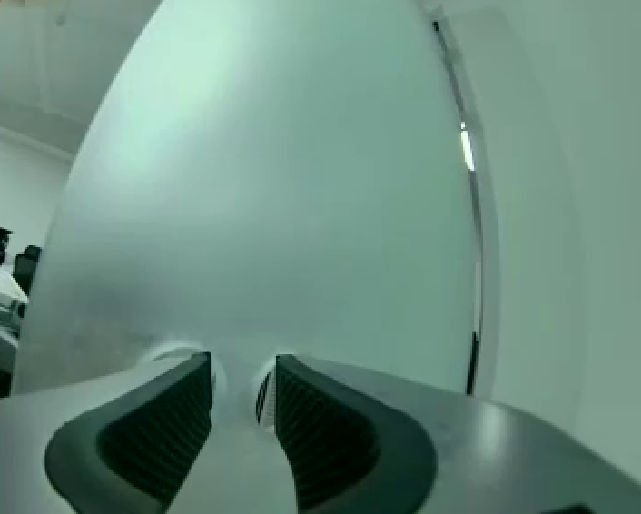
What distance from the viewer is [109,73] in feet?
7.634

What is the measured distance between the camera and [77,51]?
6.036 ft

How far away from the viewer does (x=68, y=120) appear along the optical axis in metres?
2.975

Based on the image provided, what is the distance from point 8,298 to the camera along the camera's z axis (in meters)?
0.199

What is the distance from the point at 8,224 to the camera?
8.694 feet
